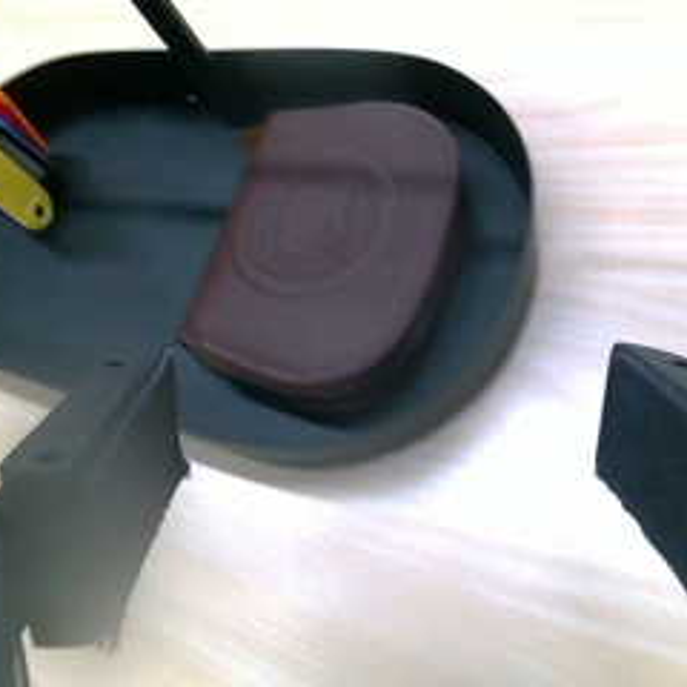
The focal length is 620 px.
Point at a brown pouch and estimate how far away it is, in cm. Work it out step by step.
Position in the image: (339, 236)
Opposite edges: (282, 397), (390, 104)
Span in pixels = sqrt((390 - 282)**2 + (397 - 104)**2) = 312 px
Real span ~ 11.2 cm
Distance = focal length * real span / span in pixels = 620 * 11.2 / 312 = 22.3 cm
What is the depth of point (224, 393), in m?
0.23
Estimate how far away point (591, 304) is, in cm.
19.7
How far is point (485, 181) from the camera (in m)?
0.22
